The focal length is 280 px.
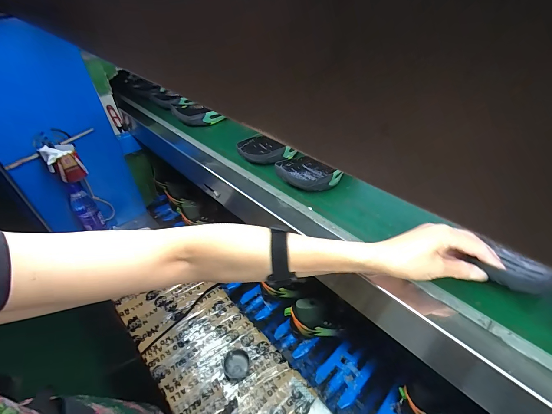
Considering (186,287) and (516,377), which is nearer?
(516,377)

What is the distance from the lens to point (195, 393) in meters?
0.596

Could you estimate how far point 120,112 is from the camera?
874 mm

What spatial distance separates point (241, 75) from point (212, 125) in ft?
1.634

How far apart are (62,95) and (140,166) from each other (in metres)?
0.330

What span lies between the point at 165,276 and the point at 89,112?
0.685 metres

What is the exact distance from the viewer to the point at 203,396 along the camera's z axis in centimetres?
59.0

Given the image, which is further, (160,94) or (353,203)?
(160,94)

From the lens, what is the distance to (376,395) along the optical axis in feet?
2.470

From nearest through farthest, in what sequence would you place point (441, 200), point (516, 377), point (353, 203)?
1. point (516, 377)
2. point (441, 200)
3. point (353, 203)

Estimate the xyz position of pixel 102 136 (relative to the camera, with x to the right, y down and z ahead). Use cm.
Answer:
(-51.4, -20.9, 82.0)

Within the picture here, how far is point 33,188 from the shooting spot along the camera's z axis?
2.570 ft

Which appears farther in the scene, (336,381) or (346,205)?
(336,381)

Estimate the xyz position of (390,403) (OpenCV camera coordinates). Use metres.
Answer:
(0.248, 0.426, 0.600)

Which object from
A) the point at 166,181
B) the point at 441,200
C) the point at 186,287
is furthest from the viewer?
the point at 166,181

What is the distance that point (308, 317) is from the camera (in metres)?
0.657

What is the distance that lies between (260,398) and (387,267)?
0.460 metres

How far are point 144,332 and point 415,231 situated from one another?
68.7 cm

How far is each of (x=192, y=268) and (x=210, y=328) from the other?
452mm

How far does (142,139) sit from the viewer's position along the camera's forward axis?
2.713 feet

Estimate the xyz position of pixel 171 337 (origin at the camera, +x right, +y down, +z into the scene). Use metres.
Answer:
(-0.260, 0.324, 0.686)

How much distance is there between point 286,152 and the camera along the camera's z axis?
1.905 ft

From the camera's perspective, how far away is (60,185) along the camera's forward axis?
0.801m
